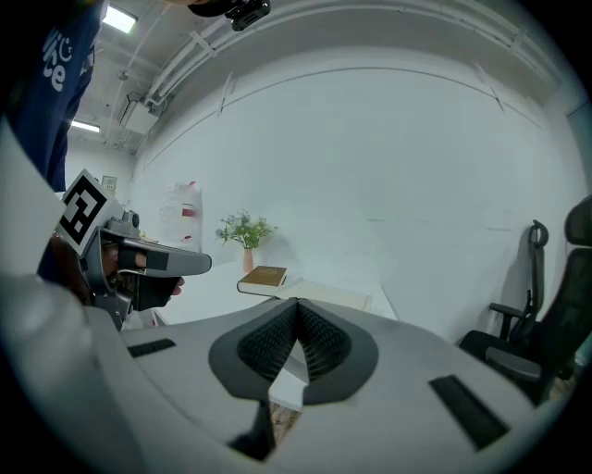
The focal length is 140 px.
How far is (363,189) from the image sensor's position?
2.081ft

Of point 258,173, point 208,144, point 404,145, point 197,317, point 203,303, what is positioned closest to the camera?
point 197,317

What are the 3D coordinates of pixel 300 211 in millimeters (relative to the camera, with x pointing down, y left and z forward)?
(-119, -11, 753)

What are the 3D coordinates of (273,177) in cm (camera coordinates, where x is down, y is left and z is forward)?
(-34.1, 15.1, 80.9)

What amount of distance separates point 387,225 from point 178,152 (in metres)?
2.261

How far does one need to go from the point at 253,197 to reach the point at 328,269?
24.80 inches

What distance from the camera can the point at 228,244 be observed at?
94.8 cm

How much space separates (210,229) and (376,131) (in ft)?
4.288

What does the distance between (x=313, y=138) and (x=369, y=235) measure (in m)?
0.622

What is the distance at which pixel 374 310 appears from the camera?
398 millimetres

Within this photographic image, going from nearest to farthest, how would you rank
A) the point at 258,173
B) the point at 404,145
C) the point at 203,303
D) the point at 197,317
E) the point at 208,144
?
the point at 197,317
the point at 203,303
the point at 404,145
the point at 258,173
the point at 208,144

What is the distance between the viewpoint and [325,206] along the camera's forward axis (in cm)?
70.5

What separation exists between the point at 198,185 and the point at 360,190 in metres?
1.300

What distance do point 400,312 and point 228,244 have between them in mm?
1148

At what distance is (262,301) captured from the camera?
1.468ft

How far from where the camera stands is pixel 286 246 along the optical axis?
0.788 m

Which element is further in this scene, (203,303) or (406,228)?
(406,228)

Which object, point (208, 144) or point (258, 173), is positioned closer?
point (258, 173)

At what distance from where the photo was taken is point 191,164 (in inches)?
45.24

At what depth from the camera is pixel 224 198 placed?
96.1cm

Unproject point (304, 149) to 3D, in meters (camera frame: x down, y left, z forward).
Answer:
(-0.483, -0.038, 0.735)

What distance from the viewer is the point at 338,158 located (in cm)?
67.3

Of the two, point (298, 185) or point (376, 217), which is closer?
point (376, 217)
